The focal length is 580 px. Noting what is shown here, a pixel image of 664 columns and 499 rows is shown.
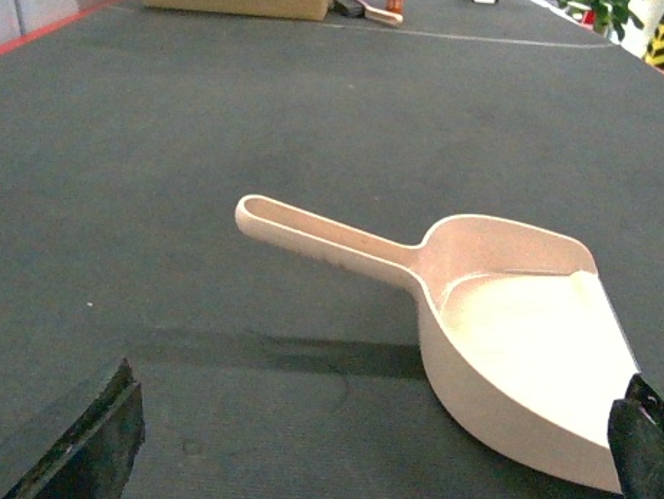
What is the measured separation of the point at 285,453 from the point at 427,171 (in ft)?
1.463

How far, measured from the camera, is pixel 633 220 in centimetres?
61.9

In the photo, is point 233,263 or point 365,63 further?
point 365,63

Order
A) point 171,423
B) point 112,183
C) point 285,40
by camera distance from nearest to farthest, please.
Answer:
point 171,423 → point 112,183 → point 285,40

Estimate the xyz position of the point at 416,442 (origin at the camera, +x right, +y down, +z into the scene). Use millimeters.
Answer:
(50, 114, 344)

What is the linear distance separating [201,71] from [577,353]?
0.813 m

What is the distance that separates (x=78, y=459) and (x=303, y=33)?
1337 mm

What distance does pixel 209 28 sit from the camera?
4.261 feet

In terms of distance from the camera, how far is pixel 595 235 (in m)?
0.581

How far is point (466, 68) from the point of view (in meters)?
1.124

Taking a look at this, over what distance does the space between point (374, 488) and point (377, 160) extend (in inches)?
18.53

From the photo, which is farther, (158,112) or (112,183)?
(158,112)

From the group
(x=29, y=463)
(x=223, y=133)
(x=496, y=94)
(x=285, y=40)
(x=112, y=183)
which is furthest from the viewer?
(x=285, y=40)

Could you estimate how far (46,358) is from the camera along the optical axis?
0.384 m

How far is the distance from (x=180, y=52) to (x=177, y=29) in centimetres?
21.6

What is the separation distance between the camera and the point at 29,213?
21.52 inches

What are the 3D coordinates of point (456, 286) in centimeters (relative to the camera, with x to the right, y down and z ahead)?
(10.1, 3.0, 47.1)

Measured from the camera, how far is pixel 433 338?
34.3 centimetres

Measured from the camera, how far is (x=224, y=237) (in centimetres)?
53.0

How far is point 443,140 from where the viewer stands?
0.794 metres

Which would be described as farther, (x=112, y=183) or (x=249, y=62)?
(x=249, y=62)

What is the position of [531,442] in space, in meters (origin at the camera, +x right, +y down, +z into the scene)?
(0.107, 0.104, 0.312)

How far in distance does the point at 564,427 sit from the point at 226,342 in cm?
22.5
